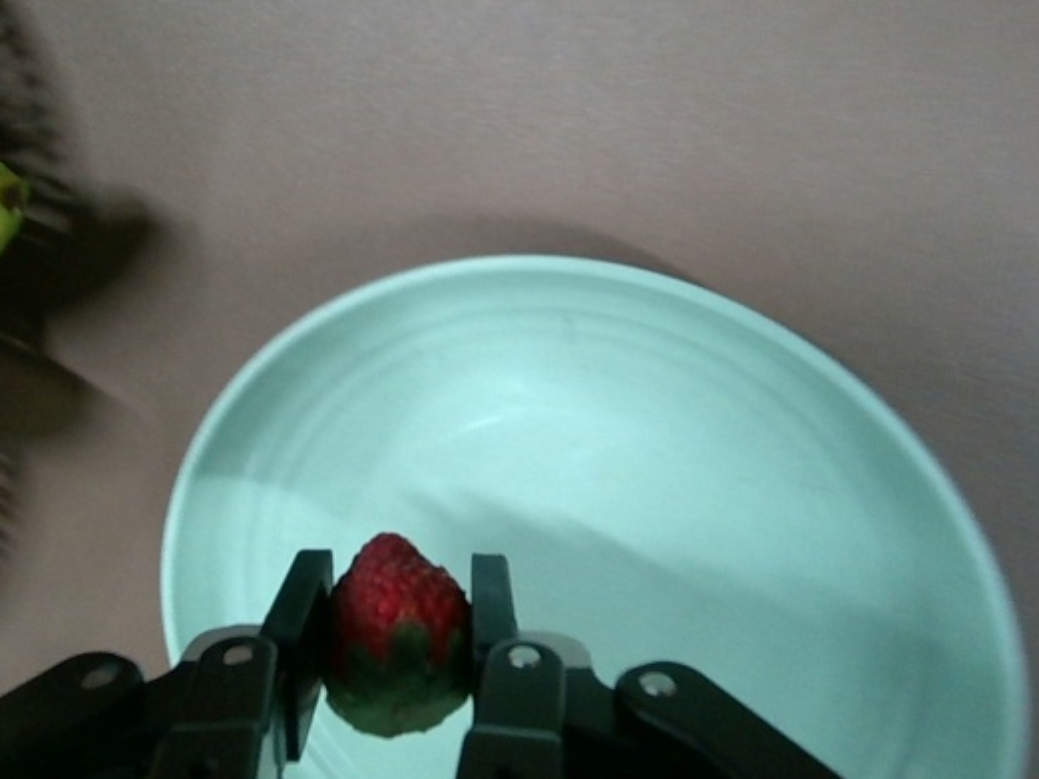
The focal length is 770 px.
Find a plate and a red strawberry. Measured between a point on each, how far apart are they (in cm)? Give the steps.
Plate: pixel (695, 495), depth ≈ 18.5 cm
Red strawberry: pixel (395, 676), depth ≈ 13.1 cm
Difference across the image ≈ 7.1 cm
Depth difference = 18.5 - 13.1 = 5.4 cm
Total distance = √(difference across the image² + depth difference²) = √(7.1² + 5.4²) = 8.9 cm
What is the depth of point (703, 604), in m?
0.189
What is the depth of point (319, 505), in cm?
20.9
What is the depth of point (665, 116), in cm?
17.4
